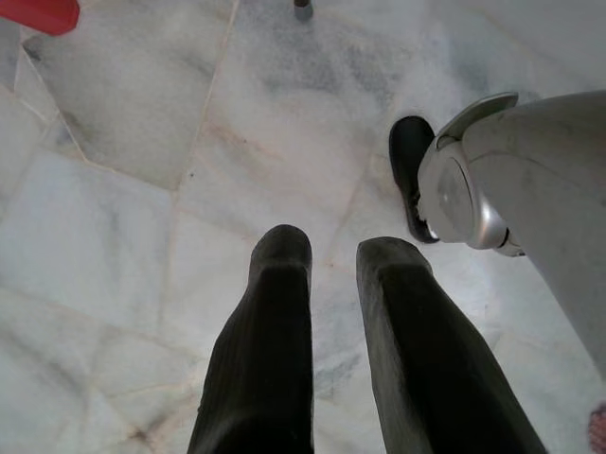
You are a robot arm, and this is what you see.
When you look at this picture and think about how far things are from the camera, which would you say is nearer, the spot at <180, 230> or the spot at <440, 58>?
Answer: The spot at <440, 58>.
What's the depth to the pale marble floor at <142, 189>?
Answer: Approx. 0.647 m.
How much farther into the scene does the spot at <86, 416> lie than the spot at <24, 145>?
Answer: Approx. 0.116 m.
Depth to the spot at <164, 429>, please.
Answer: Approx. 0.752 m.
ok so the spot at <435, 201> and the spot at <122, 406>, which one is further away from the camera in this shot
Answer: The spot at <122, 406>.
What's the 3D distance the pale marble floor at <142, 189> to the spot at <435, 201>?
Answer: Approx. 0.486 m.
